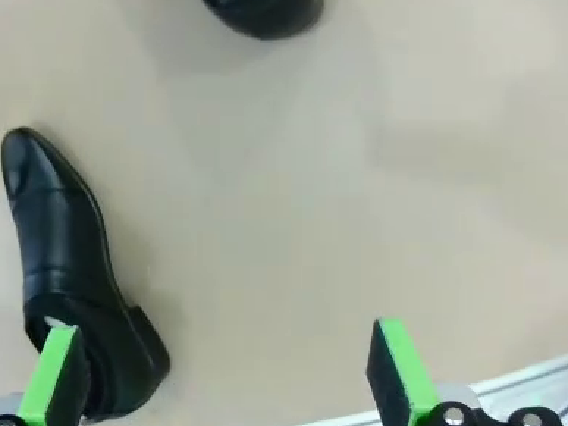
[INFO] the spot at x=537, y=341 z distance from camera: 14.7 inches
[INFO] camera proximity the spot at x=264, y=404 vs the spot at x=511, y=182: the spot at x=511, y=182
[INFO] the spot at x=300, y=30 depth value: 14.6 inches
[INFO] nearest pick (the spot at x=480, y=99, the spot at x=363, y=312): the spot at x=480, y=99
[INFO] measured distance the spot at x=300, y=30 to the spot at x=68, y=216: 9.4 inches
[INFO] est. distance the spot at x=511, y=182 to the spot at x=537, y=341: 4.9 inches
[INFO] the spot at x=68, y=216 distance from viewpoint: 16.5 inches
